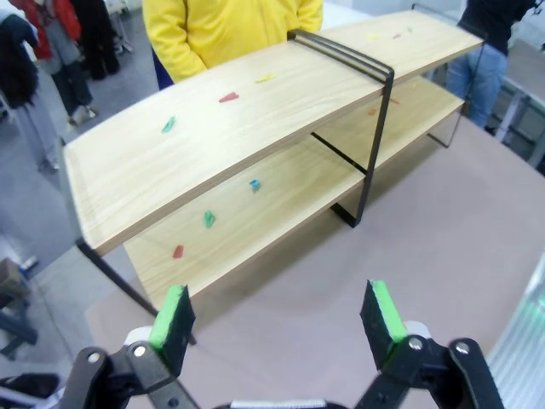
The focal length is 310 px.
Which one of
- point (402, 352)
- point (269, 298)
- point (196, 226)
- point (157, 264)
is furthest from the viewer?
point (269, 298)

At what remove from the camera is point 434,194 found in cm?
68.1

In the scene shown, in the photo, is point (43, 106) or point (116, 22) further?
point (116, 22)

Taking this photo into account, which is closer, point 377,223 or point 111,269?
point 111,269

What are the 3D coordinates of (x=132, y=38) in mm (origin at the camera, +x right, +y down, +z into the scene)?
(-2113, -2569, 3840)

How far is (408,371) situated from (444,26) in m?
0.730

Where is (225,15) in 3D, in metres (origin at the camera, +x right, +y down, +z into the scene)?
(-0.112, -0.457, 0.627)

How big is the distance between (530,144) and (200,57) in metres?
2.548

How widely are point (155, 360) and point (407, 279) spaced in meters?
0.576

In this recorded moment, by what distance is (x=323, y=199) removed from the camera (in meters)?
0.493

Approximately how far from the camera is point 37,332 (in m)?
1.346

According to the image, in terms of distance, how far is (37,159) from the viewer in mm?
2092

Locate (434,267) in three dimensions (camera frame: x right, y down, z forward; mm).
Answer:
(336, 120, 573)

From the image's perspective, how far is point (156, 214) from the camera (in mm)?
274

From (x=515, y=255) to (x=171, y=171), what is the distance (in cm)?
73.7

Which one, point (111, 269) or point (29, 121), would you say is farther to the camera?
point (29, 121)

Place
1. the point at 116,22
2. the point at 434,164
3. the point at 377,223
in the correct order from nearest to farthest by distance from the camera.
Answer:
1. the point at 377,223
2. the point at 434,164
3. the point at 116,22

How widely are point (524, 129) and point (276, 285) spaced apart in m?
2.666

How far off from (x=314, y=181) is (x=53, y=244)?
198.6cm

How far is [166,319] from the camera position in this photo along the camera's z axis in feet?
0.348

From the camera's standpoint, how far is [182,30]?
0.628m

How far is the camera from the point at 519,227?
1.975 ft

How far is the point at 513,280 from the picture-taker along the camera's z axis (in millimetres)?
527
